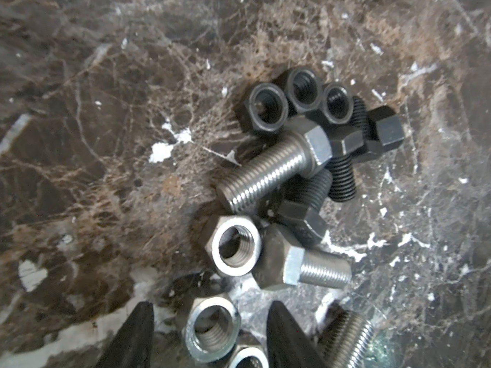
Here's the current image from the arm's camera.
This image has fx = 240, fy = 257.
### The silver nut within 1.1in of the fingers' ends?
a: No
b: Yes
b

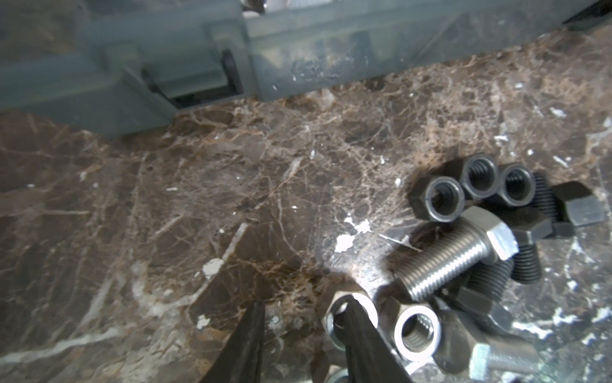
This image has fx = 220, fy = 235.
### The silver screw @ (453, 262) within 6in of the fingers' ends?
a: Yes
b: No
a

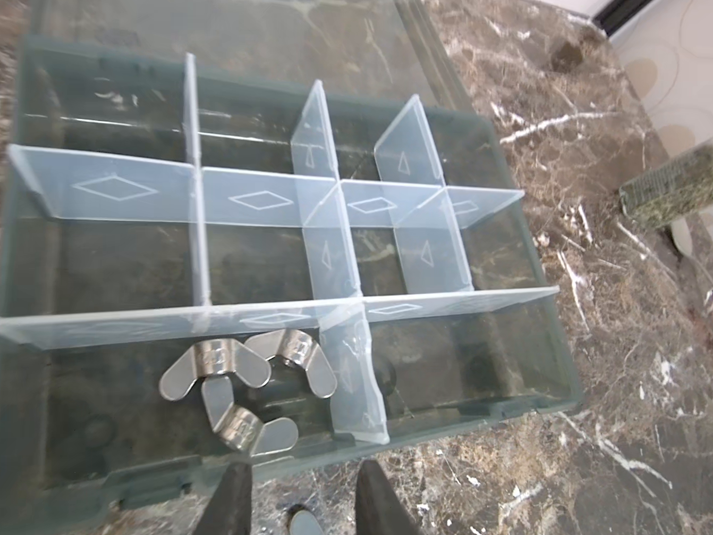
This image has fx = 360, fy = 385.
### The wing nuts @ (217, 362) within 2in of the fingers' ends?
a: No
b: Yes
a

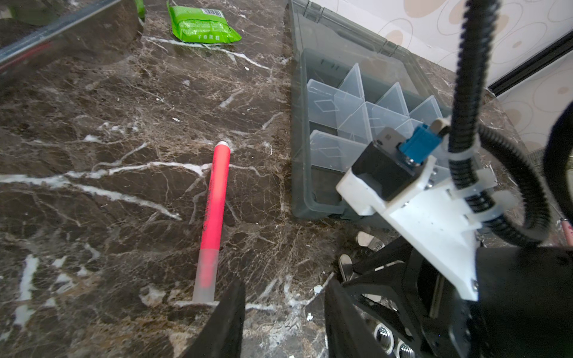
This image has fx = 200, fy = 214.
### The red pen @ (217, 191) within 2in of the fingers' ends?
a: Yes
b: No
b

